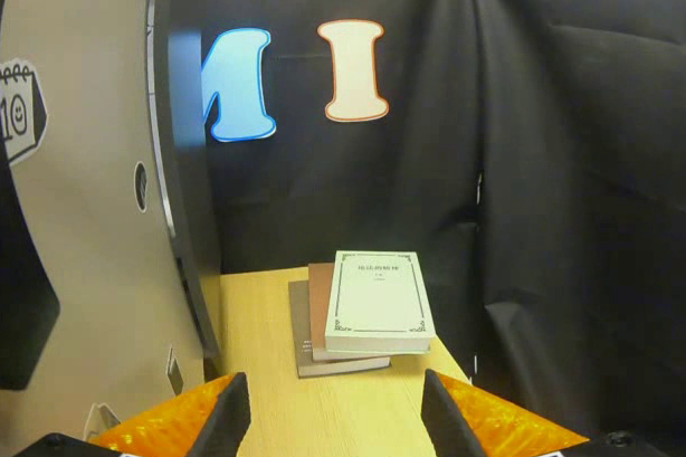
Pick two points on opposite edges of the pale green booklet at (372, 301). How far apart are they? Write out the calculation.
Real size ≈ 16.4 cm
Opposite edges: (328, 301), (428, 303)
Apparent size = √((428 − 328)² + (303 − 301)²) = 100 px
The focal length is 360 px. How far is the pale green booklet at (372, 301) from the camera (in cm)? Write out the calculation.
Depth = focal length × real size / apparent size = 360 × 16.4 / 100 = 59.0 cm
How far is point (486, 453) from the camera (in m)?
0.074
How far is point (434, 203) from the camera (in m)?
0.910
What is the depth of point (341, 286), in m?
0.621
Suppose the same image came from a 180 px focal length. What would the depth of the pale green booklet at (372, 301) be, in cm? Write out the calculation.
Depth = focal length × real size / apparent size = 180 × 16.4 / 100 = 29.5 cm
